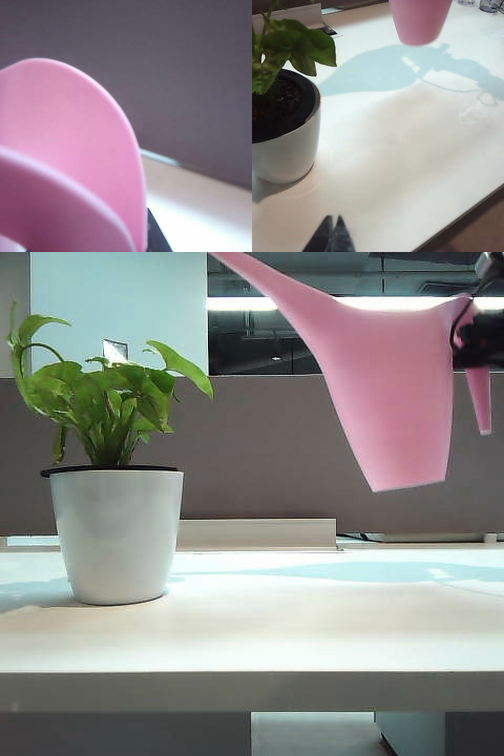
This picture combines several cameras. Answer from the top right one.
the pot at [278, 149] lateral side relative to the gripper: left
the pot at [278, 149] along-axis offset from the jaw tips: 16 cm
